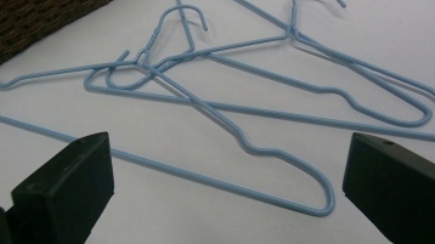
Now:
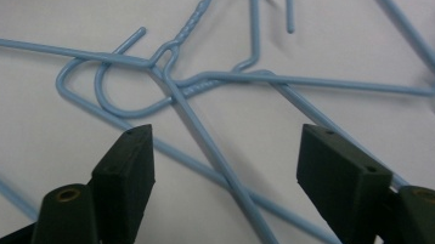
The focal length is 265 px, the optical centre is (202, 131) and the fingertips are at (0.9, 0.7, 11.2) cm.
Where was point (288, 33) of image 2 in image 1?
[205, 30]
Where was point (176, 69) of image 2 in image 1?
[150, 61]
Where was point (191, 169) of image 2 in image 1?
[167, 102]
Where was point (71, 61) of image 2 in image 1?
[90, 72]
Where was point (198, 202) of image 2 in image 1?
[177, 115]
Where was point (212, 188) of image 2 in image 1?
[182, 109]
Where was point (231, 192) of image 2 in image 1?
[195, 106]
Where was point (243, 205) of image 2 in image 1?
[204, 110]
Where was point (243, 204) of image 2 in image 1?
[204, 109]
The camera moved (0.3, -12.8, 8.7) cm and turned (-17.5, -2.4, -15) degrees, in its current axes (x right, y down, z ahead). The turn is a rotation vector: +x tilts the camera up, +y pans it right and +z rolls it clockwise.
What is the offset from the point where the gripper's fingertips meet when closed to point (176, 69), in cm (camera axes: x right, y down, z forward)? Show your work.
Match in image 1: (150, 61)
Lens distortion: small
Corrected for the turn = (150, 61) rotated by (17.5, 2.4, 15) degrees = (189, -47)
Shift in y = -47 - 69 = -116 px
Pixels from centre = -47 - 131 = -178 px
Depth = (focal length × move down - pixels from centre × move ahead) / shift = (265 × (-12.8) - (-178) × 8.7) / (-116) = (-3392 - (-1548.6)) / (-116) = -1843.4 / (-116) = 15.9 cm
Right of the camera = (x - centre x) × depth / focal length = (176 - 202) × 15.9 / 265 = -1.6 cm
Down from the camera = (y - centre y) × depth / focal length = (69 - 131) × 15.9 / 265 = -3.7 cm
From the fingertips = (right, down, depth) - fingertips = (-1.6, -3.7, 15.9) - (0.9, 0.7, 11.2) = (-2.5, -4.4, 4.7) cm
Would the fingertips close on that exact spot? no
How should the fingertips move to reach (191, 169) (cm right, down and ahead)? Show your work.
Match in image 1: (167, 102)
Lens distortion: small
Corrected for the turn = (167, 102) rotated by (17.5, 2.4, 15) degrees = (196, 8)
Shift in y = 8 - 169 = -161 px
Pixels from centre = 8 - 131 = -123 px
Depth = (focal length × move down - pixels from centre × move ahead) / shift = (265 × (-12.8) - (-123) × 8.7) / (-161) = (-3392 - (-1070.1)) / (-161) = -2321.9 / (-161) = 14.4 cm
Right of the camera = (x - centre x) × depth / focal length = (191 - 202) × 14.4 / 265 = -0.6 cm
Down from the camera = (y - centre y) × depth / focal length = (169 - 131) × 14.4 / 265 = 2.1 cm
From the fingertips = (right, down, depth) - fingertips = (-0.6, 2.1, 14.4) - (0.9, 0.7, 11.2) = (-1.5, 1.4, 3.2) cm
Would the fingertips close on that exact spot? no
